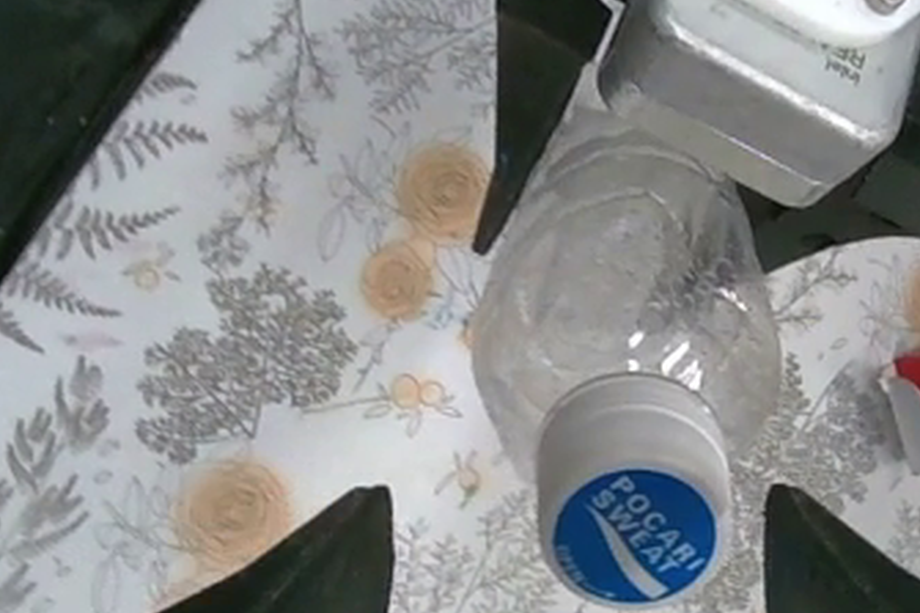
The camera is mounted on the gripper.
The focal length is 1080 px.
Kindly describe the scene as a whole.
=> A transparent bottle is seen from above against a white surface decorated with grey foliage and orange flowers. Two dark gripper fingers extend into the lower part of the view, and a silver device bearing printed text is visible at the upper right. Other dark items appear along the upper edges, and part of a red and pale object is visible at the right edge.
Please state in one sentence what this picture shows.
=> The picture shows a clear plastic bottle with a white and blue Pocari Sweat cap, viewed from above between dark gripper fingers over a surface with a floral pattern.
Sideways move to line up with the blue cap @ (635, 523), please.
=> Right by 0.4 inches
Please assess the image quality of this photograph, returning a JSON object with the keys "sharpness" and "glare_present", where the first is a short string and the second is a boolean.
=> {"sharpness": "somewhat soft", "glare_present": true}
